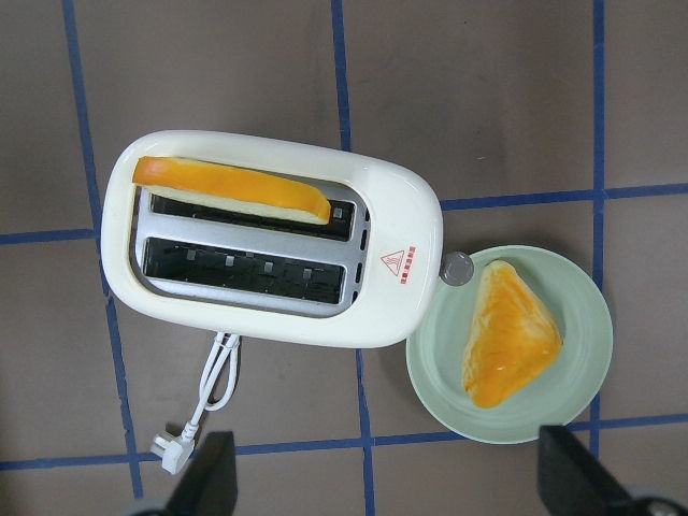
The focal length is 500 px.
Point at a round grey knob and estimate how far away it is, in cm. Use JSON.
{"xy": [457, 269], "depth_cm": 34.5}
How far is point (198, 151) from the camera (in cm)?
31.3
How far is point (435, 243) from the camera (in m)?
0.319
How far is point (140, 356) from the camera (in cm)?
50.6
